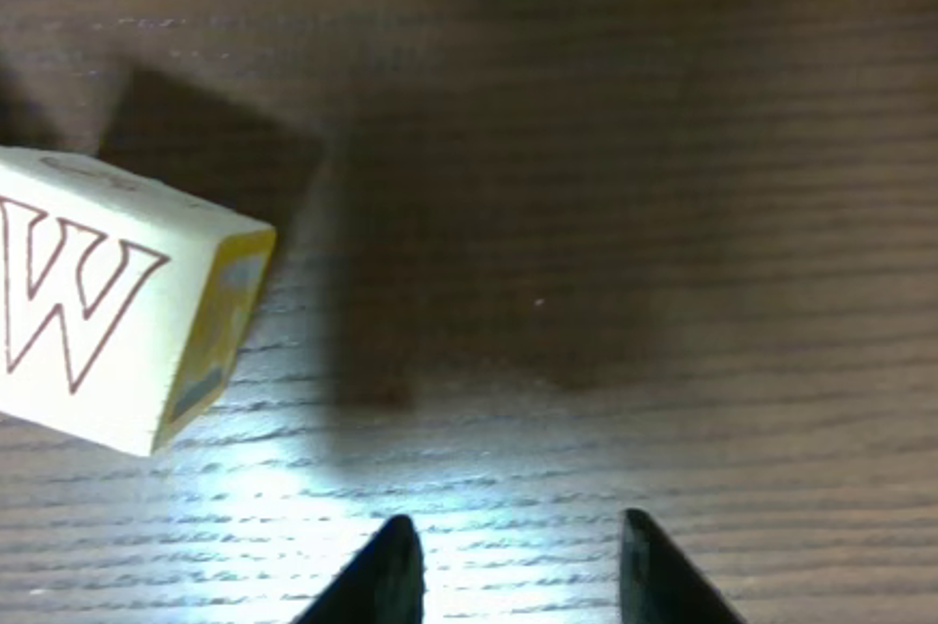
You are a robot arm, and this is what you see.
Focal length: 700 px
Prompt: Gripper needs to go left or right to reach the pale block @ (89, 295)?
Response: left

